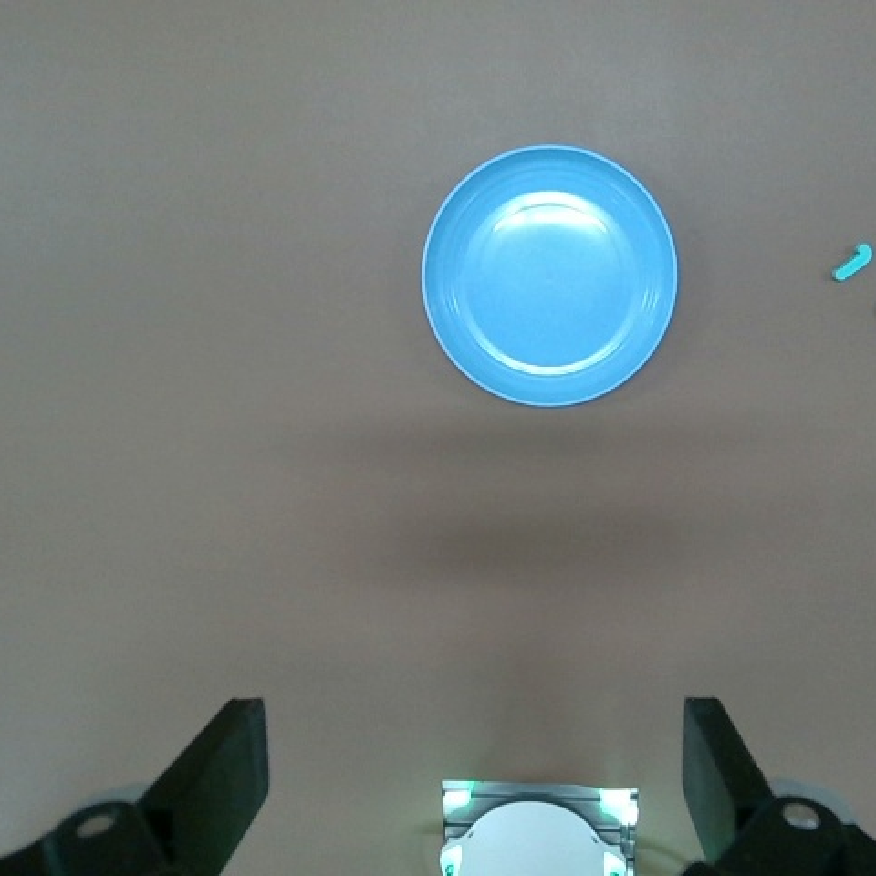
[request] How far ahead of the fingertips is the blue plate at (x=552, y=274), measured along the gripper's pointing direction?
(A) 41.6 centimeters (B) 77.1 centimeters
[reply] (A) 41.6 centimeters
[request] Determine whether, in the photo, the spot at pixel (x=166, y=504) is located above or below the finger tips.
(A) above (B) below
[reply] (A) above
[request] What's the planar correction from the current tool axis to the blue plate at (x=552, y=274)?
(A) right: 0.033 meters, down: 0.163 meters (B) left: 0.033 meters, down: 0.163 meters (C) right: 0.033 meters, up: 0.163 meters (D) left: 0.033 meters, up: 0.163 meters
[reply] (C) right: 0.033 meters, up: 0.163 meters
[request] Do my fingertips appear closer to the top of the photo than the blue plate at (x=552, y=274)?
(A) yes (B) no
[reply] (B) no
